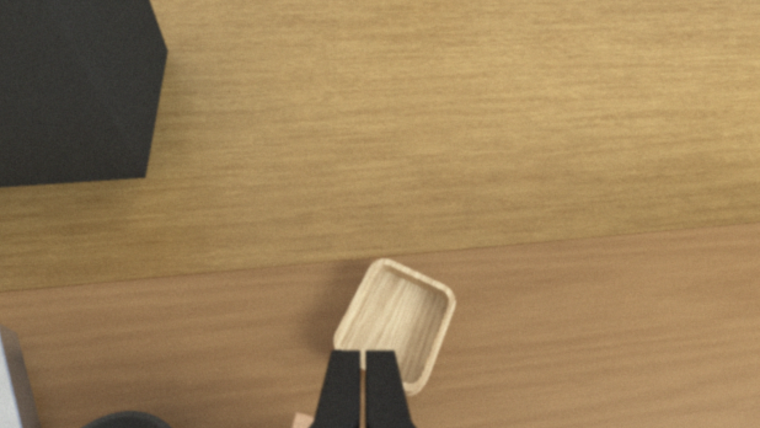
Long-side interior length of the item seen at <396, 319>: 6.9 cm
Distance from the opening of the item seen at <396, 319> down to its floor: 1.2 cm
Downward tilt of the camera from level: 59 deg
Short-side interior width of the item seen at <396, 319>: 5.7 cm
